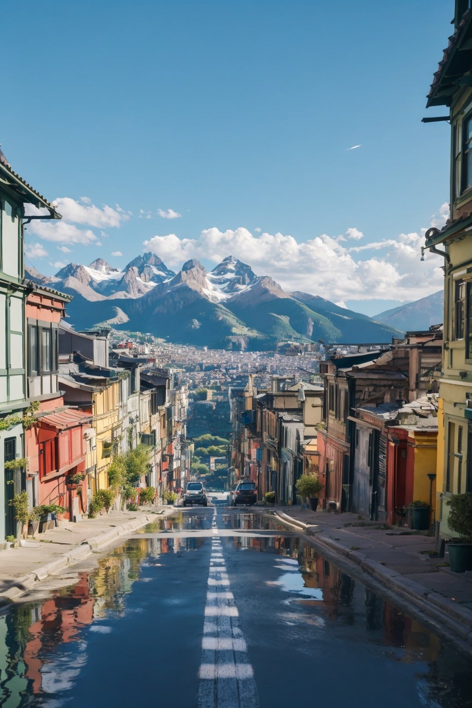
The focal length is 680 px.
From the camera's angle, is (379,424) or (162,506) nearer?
(379,424)

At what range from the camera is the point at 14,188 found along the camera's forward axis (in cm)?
2008

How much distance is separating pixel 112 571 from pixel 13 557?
362cm

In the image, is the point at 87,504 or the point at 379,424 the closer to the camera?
the point at 379,424

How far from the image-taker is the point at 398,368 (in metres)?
34.2

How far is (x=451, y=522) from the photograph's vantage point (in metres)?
15.4

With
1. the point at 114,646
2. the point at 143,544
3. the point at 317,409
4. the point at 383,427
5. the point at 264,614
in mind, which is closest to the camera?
the point at 114,646

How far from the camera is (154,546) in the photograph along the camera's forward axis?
70.1 feet

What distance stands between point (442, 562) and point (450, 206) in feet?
30.8

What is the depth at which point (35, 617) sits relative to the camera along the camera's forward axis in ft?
37.6

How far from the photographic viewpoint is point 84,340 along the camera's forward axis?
4284 centimetres

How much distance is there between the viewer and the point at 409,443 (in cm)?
2594

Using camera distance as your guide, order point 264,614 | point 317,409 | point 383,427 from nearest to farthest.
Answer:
point 264,614
point 383,427
point 317,409

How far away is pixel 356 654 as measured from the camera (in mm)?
9234

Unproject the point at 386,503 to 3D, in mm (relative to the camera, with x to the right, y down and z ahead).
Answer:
(6330, 6272, 28703)

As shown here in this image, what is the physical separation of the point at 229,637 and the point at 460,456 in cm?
972

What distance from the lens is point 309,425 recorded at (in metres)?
51.1

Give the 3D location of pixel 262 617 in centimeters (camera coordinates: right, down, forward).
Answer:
(44, 428, 1110)

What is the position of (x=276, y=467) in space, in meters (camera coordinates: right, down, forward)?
(3.72, 10.48, 63.12)

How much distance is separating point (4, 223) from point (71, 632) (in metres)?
13.5

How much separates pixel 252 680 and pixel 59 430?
60.4 feet

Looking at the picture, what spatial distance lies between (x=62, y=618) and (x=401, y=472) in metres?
18.6

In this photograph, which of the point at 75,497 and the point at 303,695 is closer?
the point at 303,695
